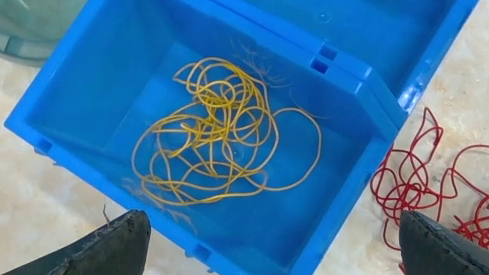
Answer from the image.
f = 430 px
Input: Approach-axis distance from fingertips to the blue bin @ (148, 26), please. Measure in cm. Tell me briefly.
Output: The remaining forward travel before the fingers are even with the blue bin @ (148, 26) is 24.4cm.
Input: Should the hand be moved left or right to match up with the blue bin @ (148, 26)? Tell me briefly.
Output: Relative to the gripper, the blue bin @ (148, 26) is on the left.
